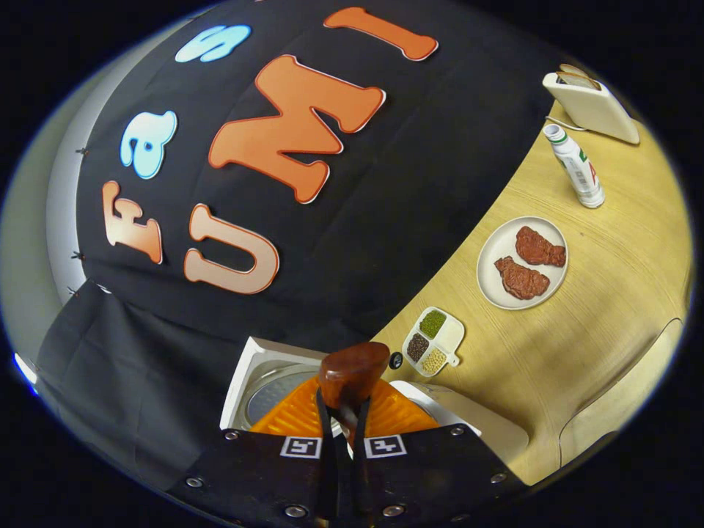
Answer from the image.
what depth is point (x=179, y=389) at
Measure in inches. 19.6
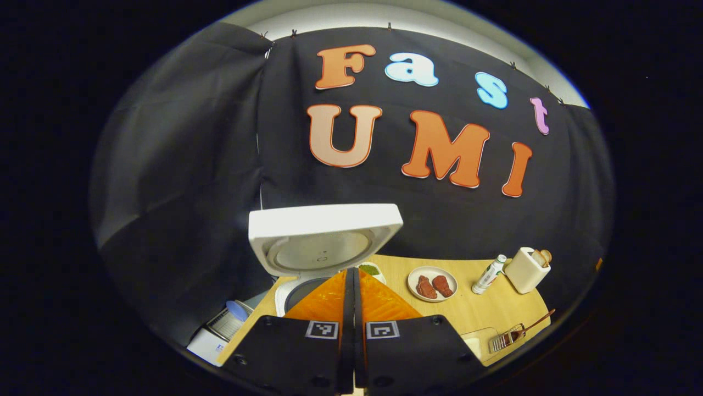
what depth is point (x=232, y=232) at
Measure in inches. 25.3
